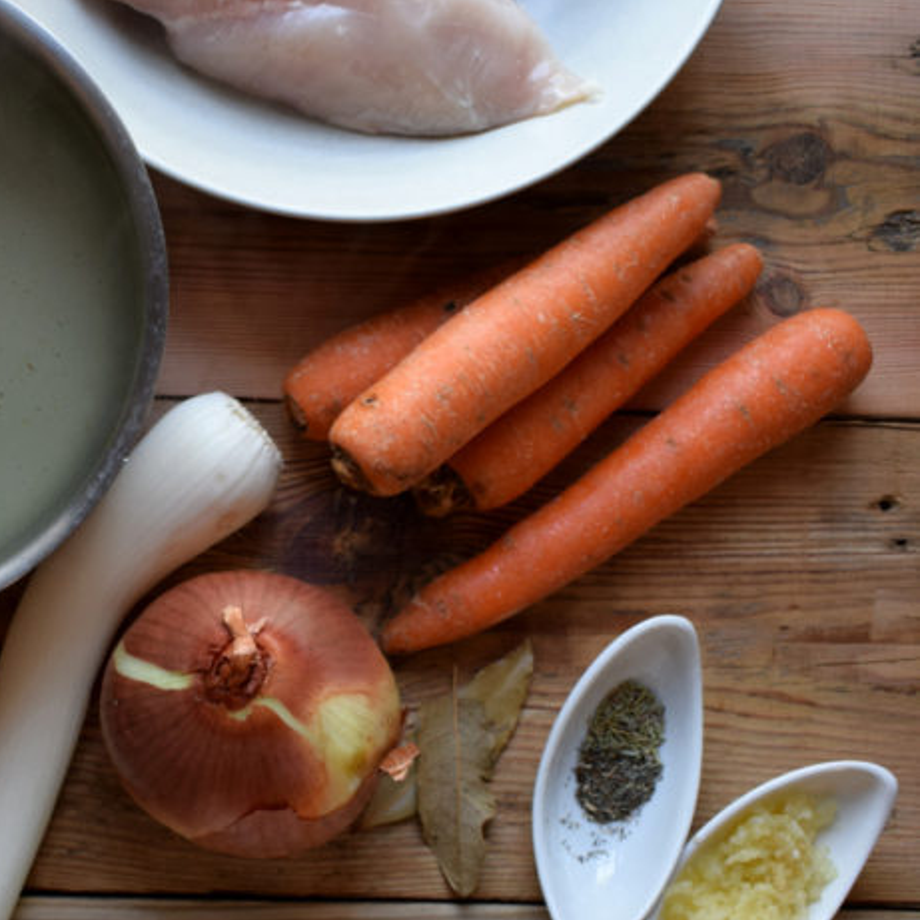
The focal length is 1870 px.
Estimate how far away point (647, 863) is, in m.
0.569
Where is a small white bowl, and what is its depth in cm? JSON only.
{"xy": [639, 843], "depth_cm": 57.2}
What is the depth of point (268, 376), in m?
0.583
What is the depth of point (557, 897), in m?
0.563
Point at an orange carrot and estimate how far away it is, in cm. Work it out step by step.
Location: (647, 477)
Edge pixels: (386, 649), (859, 328)
Apparent size = √((859 - 386)² + (649 - 328)²) = 572 px
Actual size ≈ 17.6 cm
Depth = focal length · actual size / apparent size = 1870 · 17.6 / 572 = 57.5 cm
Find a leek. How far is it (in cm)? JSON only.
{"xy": [14, 809], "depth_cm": 55.3}
